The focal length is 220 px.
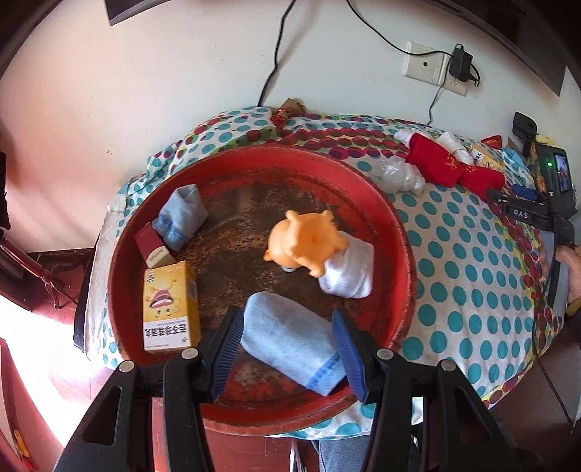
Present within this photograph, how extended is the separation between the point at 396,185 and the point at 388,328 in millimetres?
183

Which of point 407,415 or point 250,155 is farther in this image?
point 250,155

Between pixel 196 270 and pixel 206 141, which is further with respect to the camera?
pixel 206 141

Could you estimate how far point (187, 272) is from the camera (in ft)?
0.669

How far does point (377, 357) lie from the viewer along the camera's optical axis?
72 mm

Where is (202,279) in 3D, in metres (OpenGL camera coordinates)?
(-0.091, -0.030, -0.227)

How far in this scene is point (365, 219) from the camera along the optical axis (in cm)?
25.4

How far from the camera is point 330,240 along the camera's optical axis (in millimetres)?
176

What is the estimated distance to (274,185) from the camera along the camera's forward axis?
29.0 centimetres

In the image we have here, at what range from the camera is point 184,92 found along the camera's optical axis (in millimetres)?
336

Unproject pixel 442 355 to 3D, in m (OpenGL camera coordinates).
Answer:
(0.161, -0.108, -0.171)

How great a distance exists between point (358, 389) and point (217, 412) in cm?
14.1

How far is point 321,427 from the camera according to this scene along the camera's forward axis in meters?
0.151

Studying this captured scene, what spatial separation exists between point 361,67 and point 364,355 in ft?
1.526

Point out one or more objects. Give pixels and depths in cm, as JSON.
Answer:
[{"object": "red basin", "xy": [396, 232], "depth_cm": 20.7}, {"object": "rolled light blue sock", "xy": [291, 338], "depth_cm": 15.8}]

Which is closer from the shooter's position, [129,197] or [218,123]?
[218,123]

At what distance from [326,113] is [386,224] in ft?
1.044

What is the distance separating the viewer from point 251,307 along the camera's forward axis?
0.568 ft
